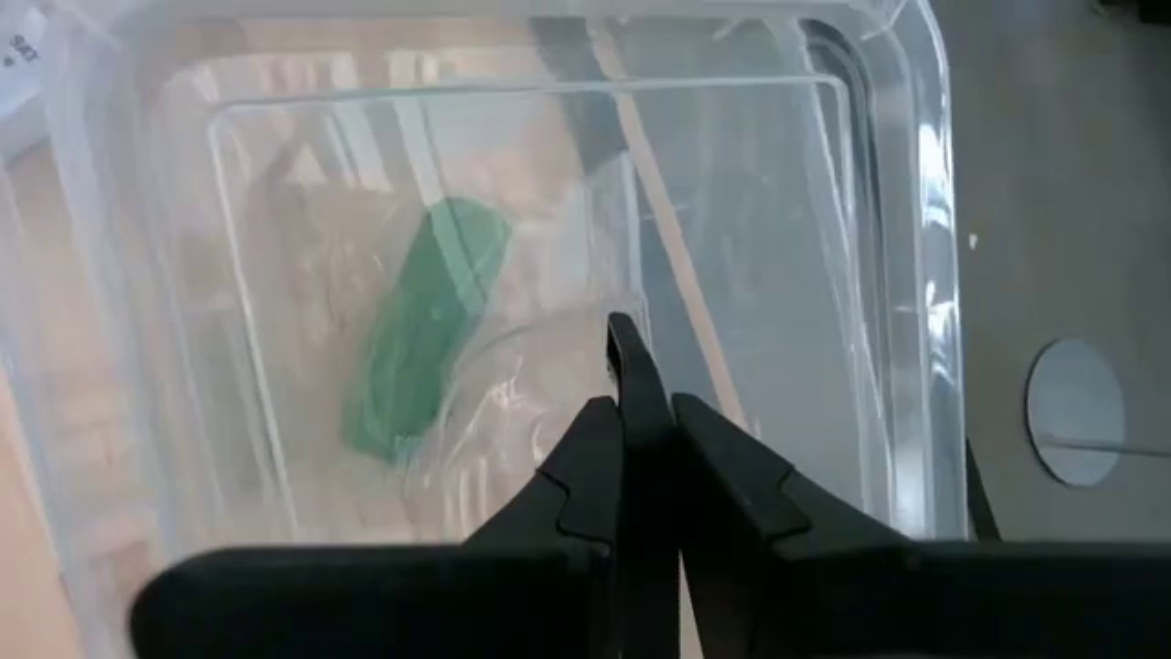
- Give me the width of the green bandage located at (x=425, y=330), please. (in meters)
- Something like 0.045 meters.
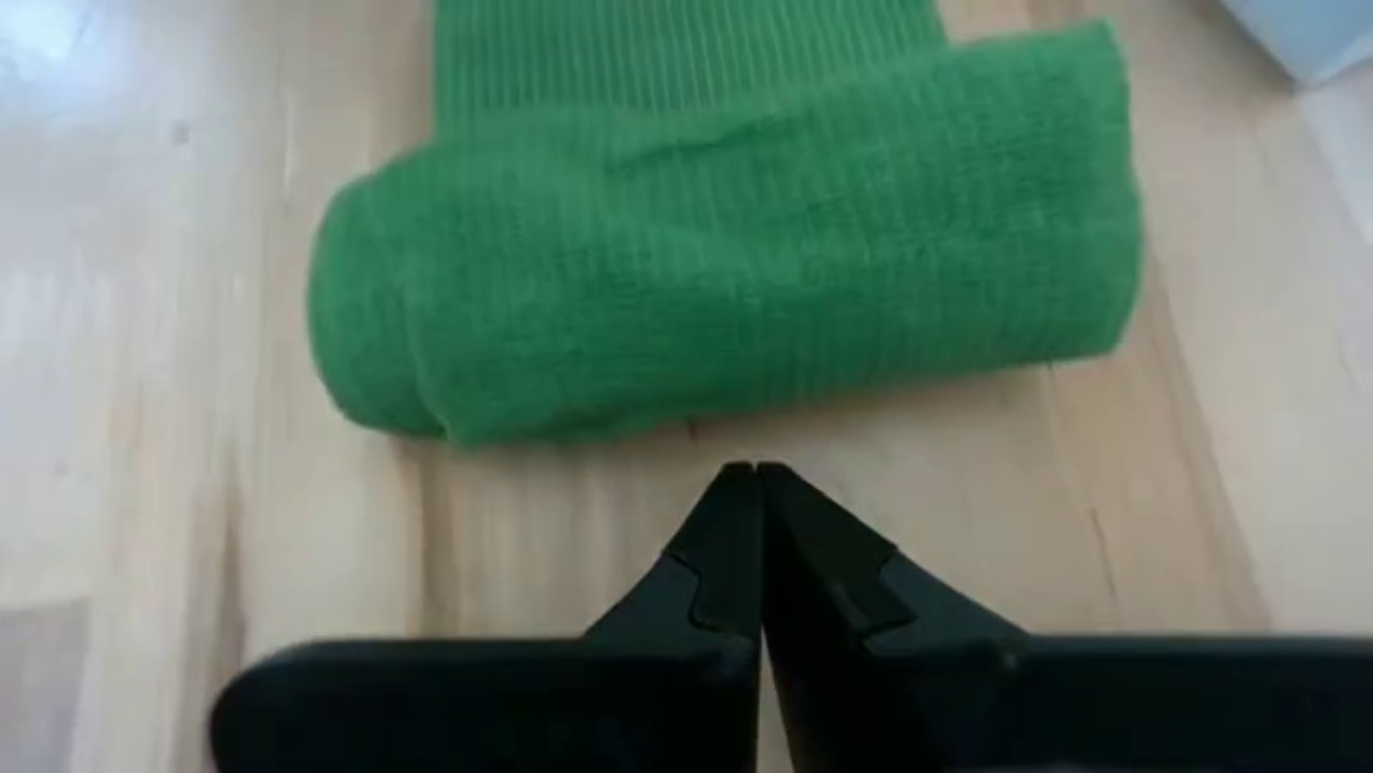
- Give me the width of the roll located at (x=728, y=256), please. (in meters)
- Something like 0.043 meters.
